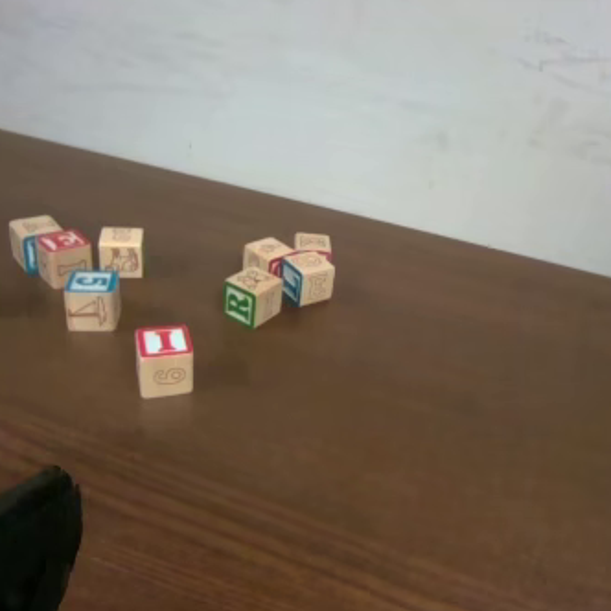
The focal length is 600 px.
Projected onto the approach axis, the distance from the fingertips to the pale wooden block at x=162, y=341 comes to 0.231 meters.
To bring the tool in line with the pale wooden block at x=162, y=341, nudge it left.
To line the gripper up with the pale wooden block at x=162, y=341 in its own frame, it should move 0.120 meters left and 0.104 meters down.
